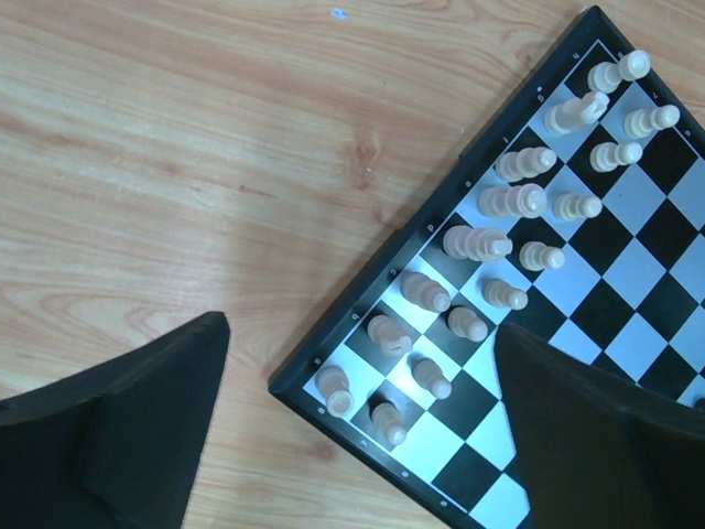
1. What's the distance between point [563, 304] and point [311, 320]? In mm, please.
147 mm
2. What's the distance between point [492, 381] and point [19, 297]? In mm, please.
260 mm
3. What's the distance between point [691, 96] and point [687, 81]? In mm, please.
10 mm
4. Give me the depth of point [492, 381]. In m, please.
0.273 m
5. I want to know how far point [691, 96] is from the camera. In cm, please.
29.3 cm
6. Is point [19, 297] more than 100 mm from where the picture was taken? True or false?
True
